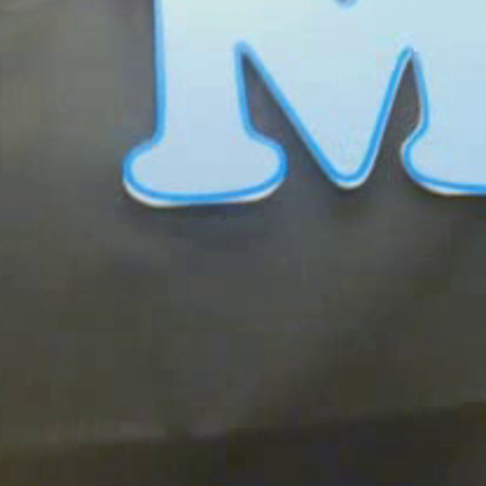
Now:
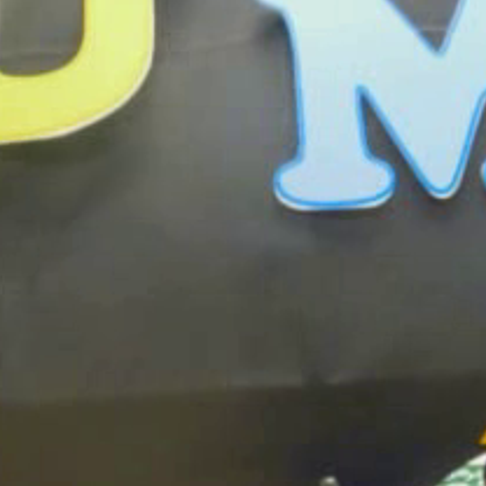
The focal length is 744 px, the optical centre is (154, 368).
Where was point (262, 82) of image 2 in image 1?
[117, 44]
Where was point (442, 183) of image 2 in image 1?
[349, 167]
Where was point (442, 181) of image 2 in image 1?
[349, 164]
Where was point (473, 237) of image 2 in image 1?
[388, 238]
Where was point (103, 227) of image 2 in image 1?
out of view
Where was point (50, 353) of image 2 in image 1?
out of view
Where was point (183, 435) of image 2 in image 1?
out of view
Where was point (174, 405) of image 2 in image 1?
out of view
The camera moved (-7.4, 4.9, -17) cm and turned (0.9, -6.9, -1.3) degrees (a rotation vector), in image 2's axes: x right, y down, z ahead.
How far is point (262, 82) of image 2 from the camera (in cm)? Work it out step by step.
In image 1: (117, 44)
Lens distortion: too large to triangulate
Depth by eye ~ 73.7 cm
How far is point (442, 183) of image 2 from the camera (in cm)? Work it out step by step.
In image 1: (349, 167)
Lens distortion: too large to triangulate
Depth by eye ~ 71.0 cm
